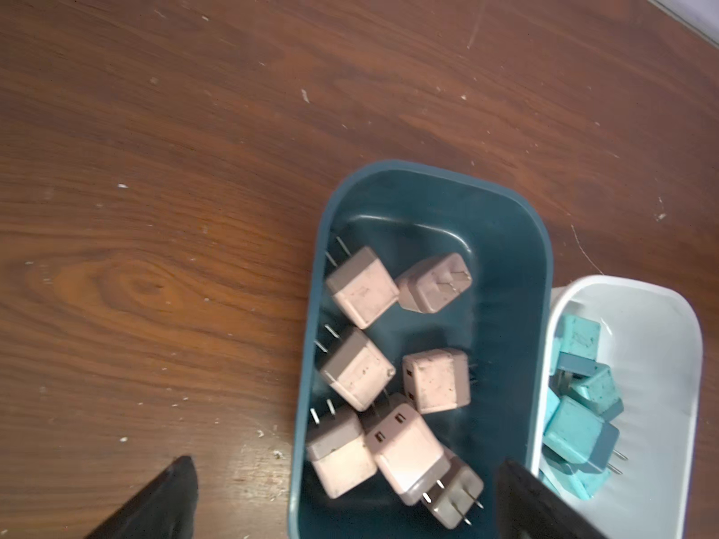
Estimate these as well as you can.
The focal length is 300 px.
Identify whichever of the point at [154, 303] and the point at [575, 50] lies farther from the camera.
[A] the point at [575, 50] [B] the point at [154, 303]
=> A
Checking: how far is the point at [575, 50] from the point at [393, 92]?
[A] 21.1 cm [B] 36.9 cm [C] 12.1 cm
=> A
Is the point at [169, 476] nearer the camera than the point at [41, 220] is?
[A] No [B] Yes
=> B
In this photo, does the point at [194, 312] lie less than 35 cm from the point the shot was taken from?
[A] Yes [B] No
=> A
How far off is the point at [393, 92] from whoever took this picture?
[A] 74.3 cm [B] 43.3 cm [C] 25.2 cm
=> C
Tell me the distance from the viewpoint to the point at [688, 358].
[A] 14.3 cm [B] 8.0 cm [C] 25.4 cm
=> C
